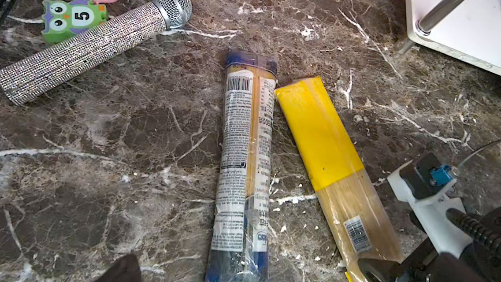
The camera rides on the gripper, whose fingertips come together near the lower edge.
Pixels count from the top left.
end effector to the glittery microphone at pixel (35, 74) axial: 0.239 m
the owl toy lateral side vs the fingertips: left
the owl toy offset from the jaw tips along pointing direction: 0.326 m
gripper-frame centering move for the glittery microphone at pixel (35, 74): left: 0.264 m / down: 0.033 m
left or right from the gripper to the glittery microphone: left
